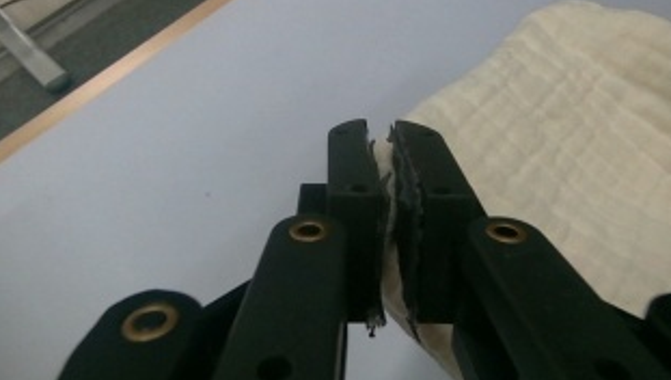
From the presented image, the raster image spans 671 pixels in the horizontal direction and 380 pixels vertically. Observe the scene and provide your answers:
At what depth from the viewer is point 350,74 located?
31.9cm

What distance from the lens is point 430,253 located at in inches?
3.31

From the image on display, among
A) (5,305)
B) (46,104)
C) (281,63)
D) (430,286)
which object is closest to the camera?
(430,286)

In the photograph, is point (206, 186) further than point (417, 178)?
Yes

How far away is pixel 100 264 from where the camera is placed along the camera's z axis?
0.873ft

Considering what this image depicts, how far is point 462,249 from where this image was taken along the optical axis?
7.7 centimetres

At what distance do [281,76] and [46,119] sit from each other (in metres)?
0.181

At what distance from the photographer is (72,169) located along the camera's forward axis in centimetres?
30.3

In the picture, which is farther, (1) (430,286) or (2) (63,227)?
(2) (63,227)

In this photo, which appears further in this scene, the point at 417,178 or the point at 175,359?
the point at 417,178

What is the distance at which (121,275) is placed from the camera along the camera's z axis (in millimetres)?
261

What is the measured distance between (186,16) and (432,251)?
15.10 inches

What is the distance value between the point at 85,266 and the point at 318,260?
241 millimetres

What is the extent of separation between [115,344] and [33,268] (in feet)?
0.842

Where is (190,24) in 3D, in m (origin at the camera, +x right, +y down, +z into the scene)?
(-0.119, -0.137, 0.385)

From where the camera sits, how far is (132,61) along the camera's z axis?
0.374m

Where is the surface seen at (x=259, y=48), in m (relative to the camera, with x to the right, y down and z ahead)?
(-0.055, -0.104, 0.342)

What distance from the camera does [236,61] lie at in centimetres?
33.9

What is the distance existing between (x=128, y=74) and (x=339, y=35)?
0.157m

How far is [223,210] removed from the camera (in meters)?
0.276

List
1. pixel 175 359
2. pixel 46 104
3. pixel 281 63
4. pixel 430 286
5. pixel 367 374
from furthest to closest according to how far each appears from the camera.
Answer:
pixel 46 104
pixel 281 63
pixel 367 374
pixel 430 286
pixel 175 359

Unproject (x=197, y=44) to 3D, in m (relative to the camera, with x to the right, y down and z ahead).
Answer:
(-0.104, -0.110, 0.352)

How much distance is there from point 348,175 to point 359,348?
15.7cm
